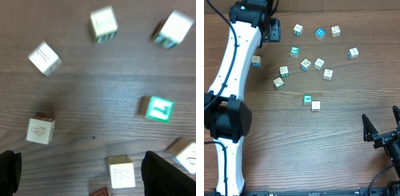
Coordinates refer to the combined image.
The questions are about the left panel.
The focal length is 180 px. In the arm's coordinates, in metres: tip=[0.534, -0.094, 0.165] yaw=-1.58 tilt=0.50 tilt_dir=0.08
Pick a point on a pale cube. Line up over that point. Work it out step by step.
Pale cube: pixel (40, 131)
Spot straight below the gripper: (80, 125)
Offset right in the picture ≈ -0.052 m
Offset up in the picture ≈ -0.004 m
Picture right, in the arm's axes = (cos(yaw), sin(yaw)) = (cos(-1.58), sin(-1.58)) = (-0.009, -1.000)
Picture up, in the arm's axes = (-sin(yaw), cos(yaw)) = (1.000, -0.009)
Move = offset right · picture right + offset up · picture up = -0.052 · (-0.009, -1.000) + (-0.004) · (1.000, -0.009) = (-0.004, 0.052) m
New position = tip + move = (0.534, -0.094) + (-0.004, 0.052) = (0.530, -0.042) m
Length of the move = √((-0.004)² + 0.052²) = 0.052 m
Already lined up (within 0.02 m)? 0.052 ≥ 0.02, so no
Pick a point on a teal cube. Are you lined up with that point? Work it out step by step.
Teal cube: pixel (157, 109)
Spot straight below the gripper: (80, 125)
Offset right in the picture ≈ 0.099 m
Offset up in the picture ≈ 0.025 m
Picture right, in the arm's axes = (cos(yaw), sin(yaw)) = (cos(-1.58), sin(-1.58)) = (-0.009, -1.000)
Picture up, in the arm's axes = (-sin(yaw), cos(yaw)) = (1.000, -0.009)
Move = offset right · picture right + offset up · picture up = 0.099 · (-0.009, -1.000) + 0.025 · (1.000, -0.009) = (0.024, -0.099) m
New position = tip + move = (0.534, -0.094) + (0.024, -0.099) = (0.558, -0.193) m
Length of the move = √(0.024² + (-0.099)²) = 0.102 m
Lined up (within 0.02 m)? 0.102 ≥ 0.02, so no
